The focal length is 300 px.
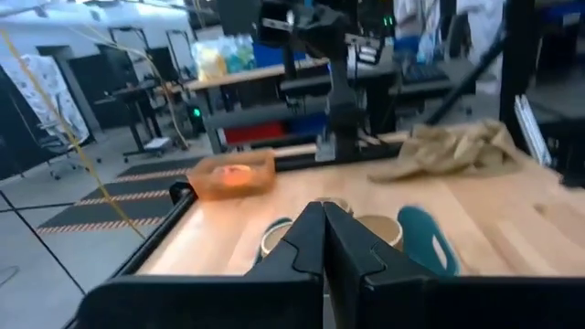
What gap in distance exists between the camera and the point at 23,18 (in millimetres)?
4611

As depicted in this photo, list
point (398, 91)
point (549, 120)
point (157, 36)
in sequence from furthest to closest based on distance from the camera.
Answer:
point (157, 36) → point (398, 91) → point (549, 120)

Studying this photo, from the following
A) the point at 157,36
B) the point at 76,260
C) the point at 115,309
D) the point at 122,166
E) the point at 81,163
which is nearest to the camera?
the point at 115,309

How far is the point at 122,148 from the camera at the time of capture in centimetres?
496.3

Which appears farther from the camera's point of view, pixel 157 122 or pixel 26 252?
pixel 157 122

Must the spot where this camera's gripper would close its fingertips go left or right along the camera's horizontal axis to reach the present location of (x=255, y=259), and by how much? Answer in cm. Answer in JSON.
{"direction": "left", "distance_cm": 7.0}

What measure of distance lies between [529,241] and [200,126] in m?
5.00

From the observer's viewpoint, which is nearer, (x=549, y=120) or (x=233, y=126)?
(x=549, y=120)

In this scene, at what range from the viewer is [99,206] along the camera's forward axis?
2.96 m

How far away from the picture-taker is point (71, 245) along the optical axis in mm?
2338

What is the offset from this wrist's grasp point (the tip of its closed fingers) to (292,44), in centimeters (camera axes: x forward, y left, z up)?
(31.7, 1.4, 19.6)

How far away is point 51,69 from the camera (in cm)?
483.6

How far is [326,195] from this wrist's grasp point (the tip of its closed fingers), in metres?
0.50

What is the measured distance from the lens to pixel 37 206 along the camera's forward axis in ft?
10.79

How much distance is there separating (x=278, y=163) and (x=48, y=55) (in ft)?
19.83

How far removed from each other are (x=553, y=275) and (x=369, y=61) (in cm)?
35.1

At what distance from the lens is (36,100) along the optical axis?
15.394 ft

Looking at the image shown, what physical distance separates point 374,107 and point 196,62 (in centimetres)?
170.2

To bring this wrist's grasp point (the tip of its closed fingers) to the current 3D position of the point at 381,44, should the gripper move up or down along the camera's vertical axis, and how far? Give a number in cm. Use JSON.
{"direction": "up", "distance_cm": 18.6}

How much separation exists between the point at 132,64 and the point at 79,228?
2758mm

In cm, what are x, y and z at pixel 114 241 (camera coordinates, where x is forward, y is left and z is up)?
(227.3, 139.2, -57.6)

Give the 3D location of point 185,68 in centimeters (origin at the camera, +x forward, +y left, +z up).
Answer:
(512.0, 190.2, 172.1)

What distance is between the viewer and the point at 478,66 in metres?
0.65

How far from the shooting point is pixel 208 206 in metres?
0.66

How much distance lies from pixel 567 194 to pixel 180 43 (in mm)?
5693

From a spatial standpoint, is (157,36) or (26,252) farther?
(157,36)

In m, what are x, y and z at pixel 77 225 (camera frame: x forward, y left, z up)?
(2.657, 1.970, -0.526)
